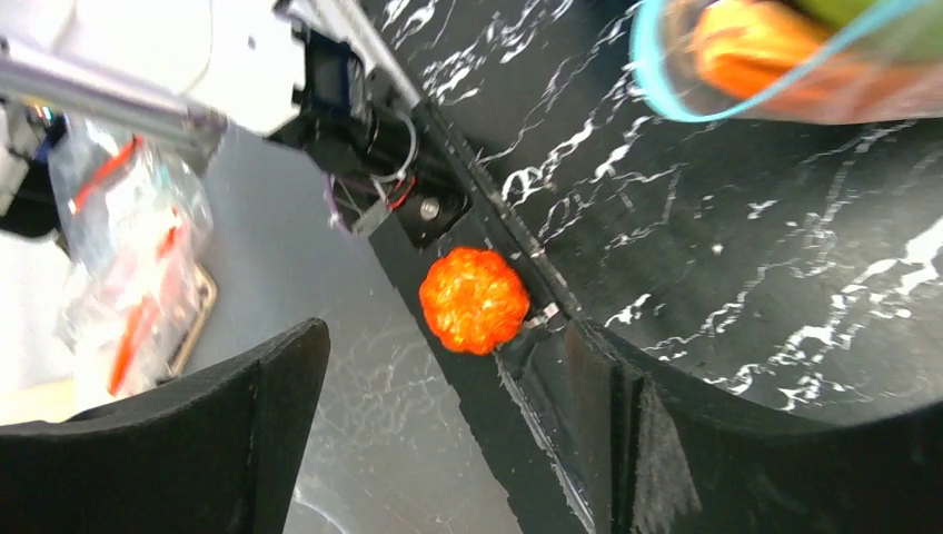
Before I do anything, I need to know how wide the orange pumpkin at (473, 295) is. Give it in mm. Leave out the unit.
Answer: 73
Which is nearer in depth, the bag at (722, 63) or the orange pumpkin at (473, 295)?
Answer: bag
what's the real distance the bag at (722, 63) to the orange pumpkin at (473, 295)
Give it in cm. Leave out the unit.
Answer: 21.1
